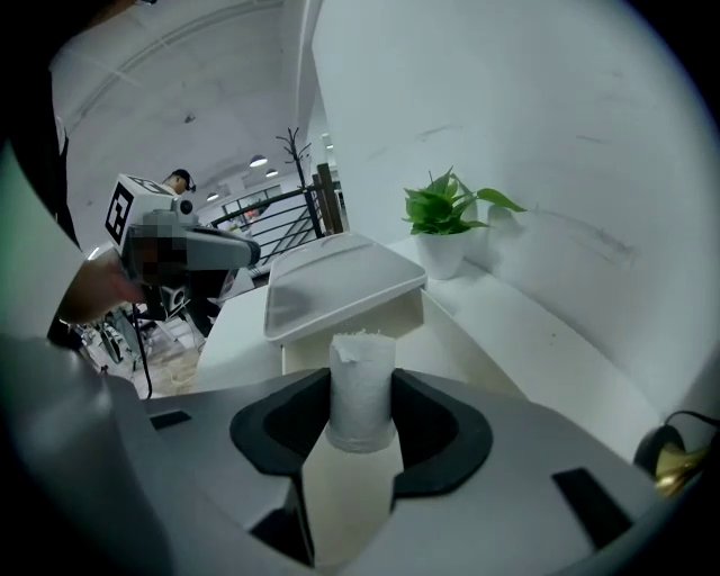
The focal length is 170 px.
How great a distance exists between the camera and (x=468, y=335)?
143mm

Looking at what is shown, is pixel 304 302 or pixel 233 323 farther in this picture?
pixel 233 323

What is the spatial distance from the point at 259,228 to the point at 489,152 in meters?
3.704

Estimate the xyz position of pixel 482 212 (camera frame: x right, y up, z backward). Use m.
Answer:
(0.239, 0.147, -0.279)

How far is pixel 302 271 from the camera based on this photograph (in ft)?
0.890

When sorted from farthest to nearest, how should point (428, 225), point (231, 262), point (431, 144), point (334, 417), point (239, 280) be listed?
point (239, 280), point (431, 144), point (428, 225), point (231, 262), point (334, 417)

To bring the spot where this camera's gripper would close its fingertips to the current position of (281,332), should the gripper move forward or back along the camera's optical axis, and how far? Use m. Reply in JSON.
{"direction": "forward", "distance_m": 0.057}

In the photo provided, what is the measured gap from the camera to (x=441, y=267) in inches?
11.76

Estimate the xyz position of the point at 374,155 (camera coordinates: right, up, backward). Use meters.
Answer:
(0.052, 0.534, -0.595)

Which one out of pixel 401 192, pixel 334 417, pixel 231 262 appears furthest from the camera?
pixel 401 192

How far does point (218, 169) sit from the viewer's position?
4.263m

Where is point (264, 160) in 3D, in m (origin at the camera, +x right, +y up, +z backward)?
(-2.814, 3.680, -3.902)

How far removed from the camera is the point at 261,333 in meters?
0.293

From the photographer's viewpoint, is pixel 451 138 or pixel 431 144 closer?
pixel 451 138

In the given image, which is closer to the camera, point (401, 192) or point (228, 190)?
point (401, 192)

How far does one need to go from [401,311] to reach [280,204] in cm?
350.4

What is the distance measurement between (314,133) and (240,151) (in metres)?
3.207

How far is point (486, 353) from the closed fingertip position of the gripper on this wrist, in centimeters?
12.0

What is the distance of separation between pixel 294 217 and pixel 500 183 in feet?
11.900

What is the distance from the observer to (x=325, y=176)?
2.091 metres

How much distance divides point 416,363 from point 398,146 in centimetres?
58.1

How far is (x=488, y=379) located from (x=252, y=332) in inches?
14.94

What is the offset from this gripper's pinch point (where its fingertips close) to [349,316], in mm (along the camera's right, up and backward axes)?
(-6, 21, -71)

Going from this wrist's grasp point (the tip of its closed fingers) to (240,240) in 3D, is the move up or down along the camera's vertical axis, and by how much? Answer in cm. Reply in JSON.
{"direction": "up", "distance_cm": 9.6}

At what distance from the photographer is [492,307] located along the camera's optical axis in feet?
0.786

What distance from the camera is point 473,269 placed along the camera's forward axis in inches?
13.09

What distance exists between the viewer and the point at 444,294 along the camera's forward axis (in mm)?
288
